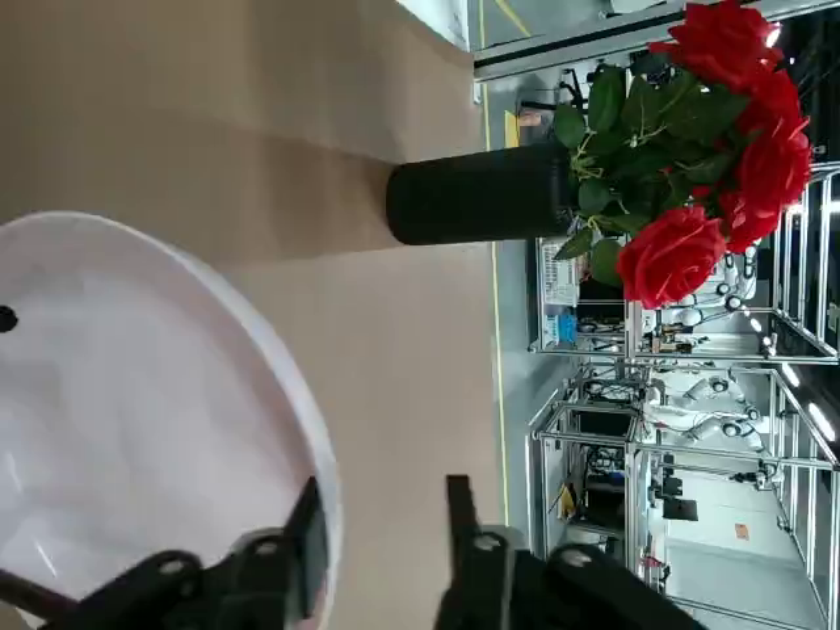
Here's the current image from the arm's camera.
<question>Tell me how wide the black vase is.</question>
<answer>Approximately 0.091 metres</answer>
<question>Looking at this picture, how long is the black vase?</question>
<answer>Approximately 0.195 metres</answer>
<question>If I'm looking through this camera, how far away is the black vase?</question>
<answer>Approximately 0.499 metres</answer>
